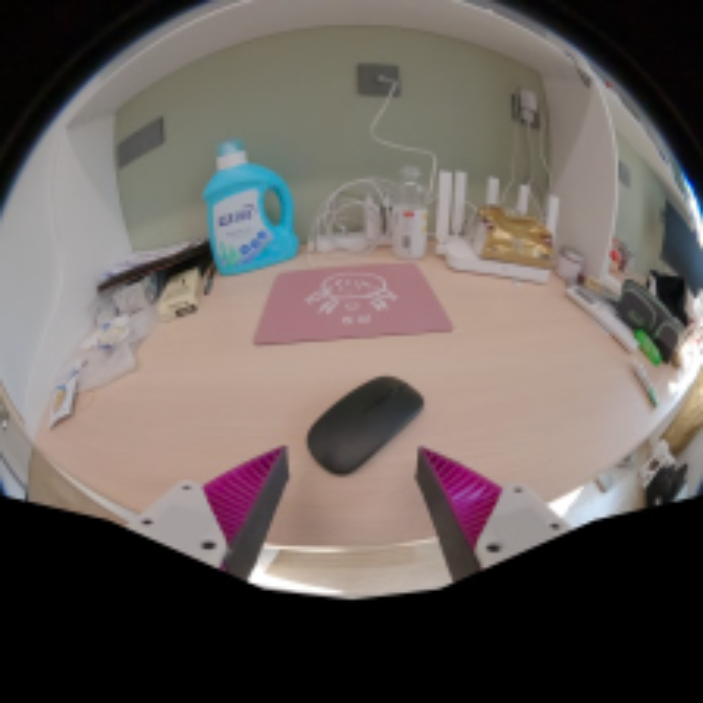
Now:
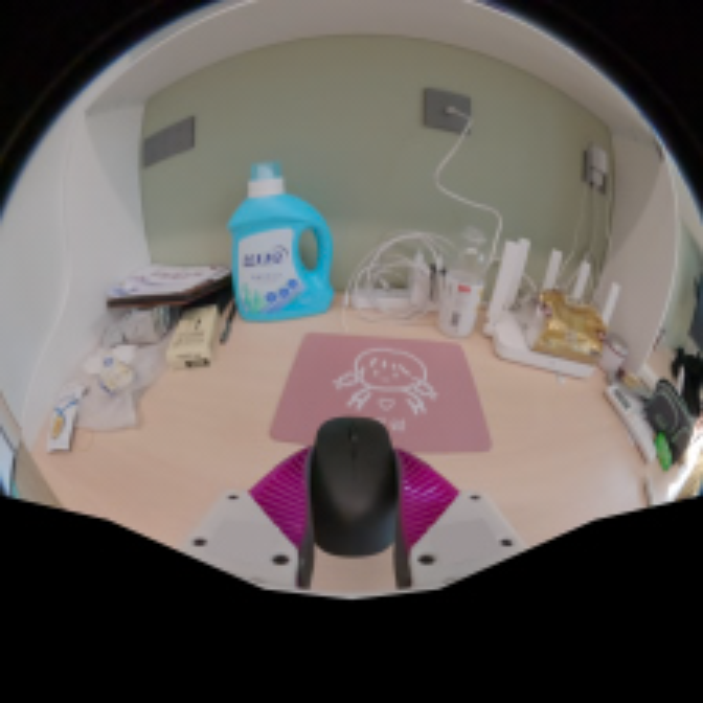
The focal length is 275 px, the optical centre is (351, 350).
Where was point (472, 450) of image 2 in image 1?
[434, 331]
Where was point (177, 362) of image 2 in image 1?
[168, 313]
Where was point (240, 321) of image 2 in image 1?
[219, 277]
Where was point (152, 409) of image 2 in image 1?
[148, 353]
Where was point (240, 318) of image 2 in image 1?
[219, 274]
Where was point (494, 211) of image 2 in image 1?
[428, 153]
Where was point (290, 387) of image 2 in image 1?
[268, 309]
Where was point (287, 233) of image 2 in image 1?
[253, 194]
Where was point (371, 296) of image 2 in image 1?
[332, 239]
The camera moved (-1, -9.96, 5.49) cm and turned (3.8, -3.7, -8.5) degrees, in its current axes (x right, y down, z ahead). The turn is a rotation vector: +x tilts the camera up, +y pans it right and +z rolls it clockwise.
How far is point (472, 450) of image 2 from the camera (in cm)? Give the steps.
Match in image 1: (434, 331)
Lens distortion: too large to triangulate
Estimated depth ≈ 27.8 cm
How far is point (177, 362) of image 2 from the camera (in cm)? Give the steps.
Match in image 1: (168, 313)
Lens distortion: too large to triangulate
Estimated depth ≈ 36.2 cm
